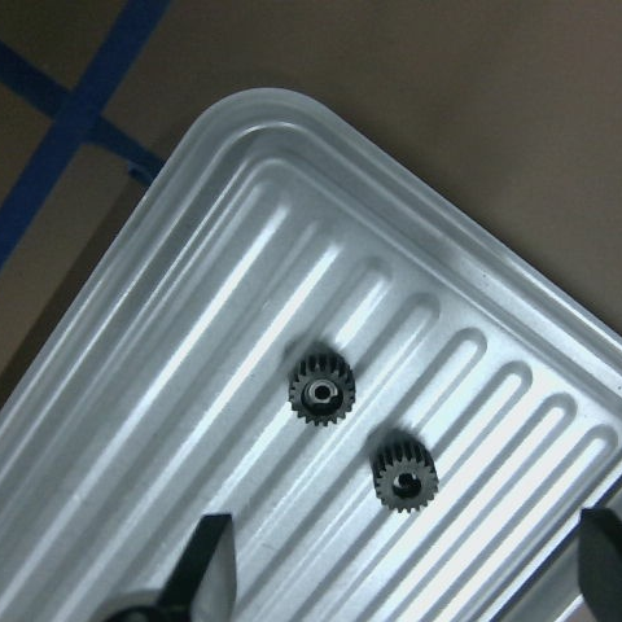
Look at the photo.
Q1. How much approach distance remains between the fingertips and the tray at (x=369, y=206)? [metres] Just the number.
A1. 0.037

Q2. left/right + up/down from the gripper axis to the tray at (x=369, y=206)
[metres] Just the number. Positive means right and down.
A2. -0.009, -0.087

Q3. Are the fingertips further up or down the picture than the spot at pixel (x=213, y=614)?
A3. up

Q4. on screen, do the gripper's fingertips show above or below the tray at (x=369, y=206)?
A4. below

